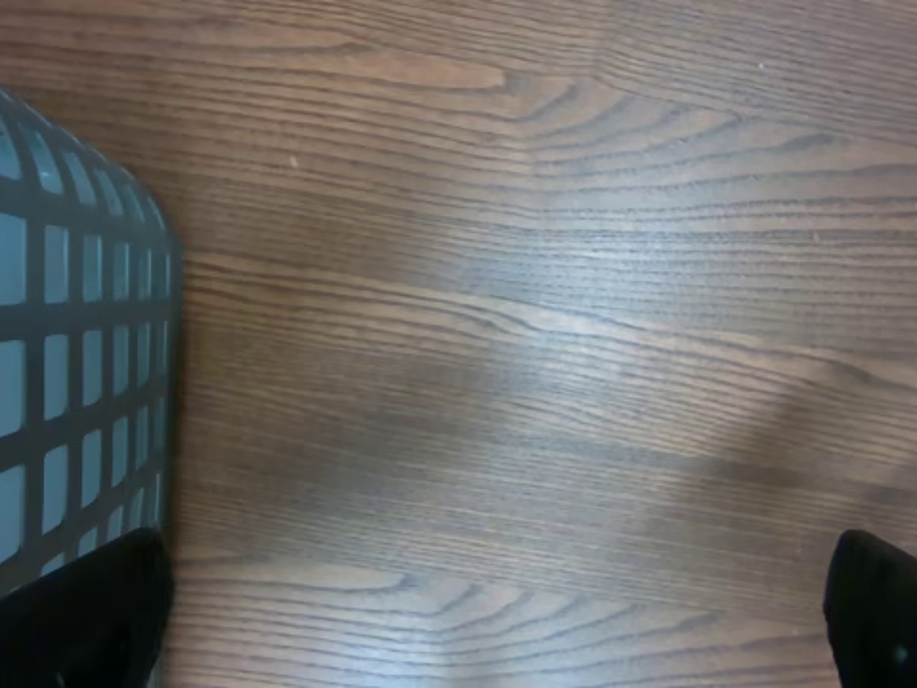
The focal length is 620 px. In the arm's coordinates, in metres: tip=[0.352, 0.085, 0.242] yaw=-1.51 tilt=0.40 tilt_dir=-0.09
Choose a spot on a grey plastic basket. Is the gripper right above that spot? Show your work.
Grey plastic basket: pixel (31, 257)
Where the gripper would land: (458, 381)
Gap right in the image ≈ -0.127 m
Gap up in the image ≈ 0.053 m
Image right, in the arm's axes = (cos(yaw), sin(yaw)) = (cos(-1.51), sin(-1.51)) = (0.061, -0.998)
Image up, in the arm's axes = (-sin(yaw), cos(yaw)) = (0.998, 0.061)
Move = gap right × image right + gap up × image up = -0.127 × (0.061, -0.998) + 0.053 × (0.998, 0.061) = (0.045, 0.130) m
Goal = tip + move = (0.352, 0.085) + (0.045, 0.130) = (0.397, 0.215) m
Distance to move = √(0.045² + 0.130²) = 0.138 m
Lined up (within 0.02 m)? 0.138 ≥ 0.02, so no
